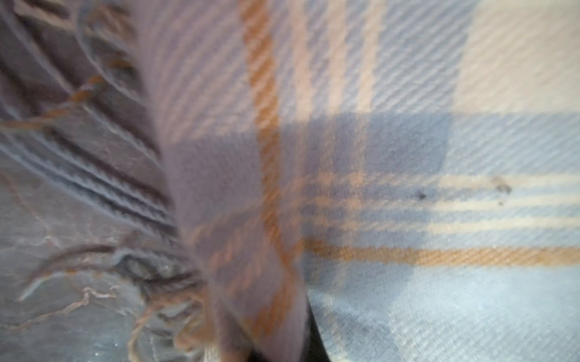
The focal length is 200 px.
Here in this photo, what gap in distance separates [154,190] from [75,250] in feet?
0.15

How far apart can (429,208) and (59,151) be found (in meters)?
0.14

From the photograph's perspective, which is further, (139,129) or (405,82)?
(139,129)

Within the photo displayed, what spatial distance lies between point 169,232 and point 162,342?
0.06m

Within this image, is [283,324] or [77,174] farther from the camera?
[77,174]

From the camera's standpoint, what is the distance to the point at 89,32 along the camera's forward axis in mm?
77

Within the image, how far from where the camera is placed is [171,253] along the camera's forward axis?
0.10 metres

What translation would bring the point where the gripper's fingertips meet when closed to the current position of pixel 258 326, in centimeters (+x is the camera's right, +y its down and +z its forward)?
(-0.9, -0.8, -3.3)

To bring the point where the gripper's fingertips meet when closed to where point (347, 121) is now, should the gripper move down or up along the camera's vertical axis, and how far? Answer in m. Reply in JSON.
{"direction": "up", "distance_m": 0.066}

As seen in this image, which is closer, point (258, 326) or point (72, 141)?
point (258, 326)

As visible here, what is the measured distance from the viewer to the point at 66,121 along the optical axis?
0.271 feet

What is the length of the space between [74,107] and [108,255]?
2.46 inches

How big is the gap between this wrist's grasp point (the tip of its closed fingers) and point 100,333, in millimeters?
100

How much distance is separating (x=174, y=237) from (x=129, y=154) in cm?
3.9

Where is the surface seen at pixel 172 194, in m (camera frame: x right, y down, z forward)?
(-0.049, 0.006, 0.087)

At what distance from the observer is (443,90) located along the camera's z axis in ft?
0.17

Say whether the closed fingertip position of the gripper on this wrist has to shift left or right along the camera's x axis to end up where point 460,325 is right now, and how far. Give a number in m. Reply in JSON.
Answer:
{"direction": "right", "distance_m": 0.063}

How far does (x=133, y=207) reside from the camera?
92 mm

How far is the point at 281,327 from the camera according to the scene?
0.06 metres

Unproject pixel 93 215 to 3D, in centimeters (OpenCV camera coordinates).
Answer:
(-8.7, 1.5, 9.1)

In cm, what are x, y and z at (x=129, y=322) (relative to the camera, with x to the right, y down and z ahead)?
(-8.1, 6.9, 10.4)

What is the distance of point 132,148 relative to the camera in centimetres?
8.7

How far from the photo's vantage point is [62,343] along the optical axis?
0.10 meters

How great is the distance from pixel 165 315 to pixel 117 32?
120 millimetres

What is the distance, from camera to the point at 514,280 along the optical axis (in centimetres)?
6.6
